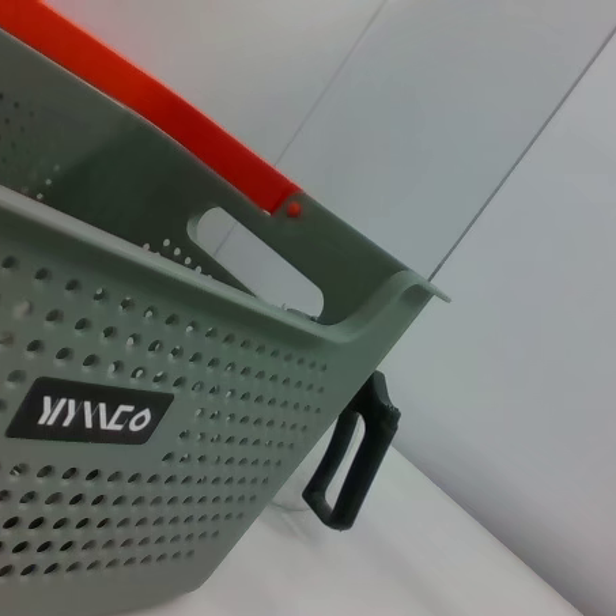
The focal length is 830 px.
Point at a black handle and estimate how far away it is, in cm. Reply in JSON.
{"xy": [371, 404], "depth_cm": 54.6}
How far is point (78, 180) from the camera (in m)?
0.50
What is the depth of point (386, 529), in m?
0.69
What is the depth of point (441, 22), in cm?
68.9
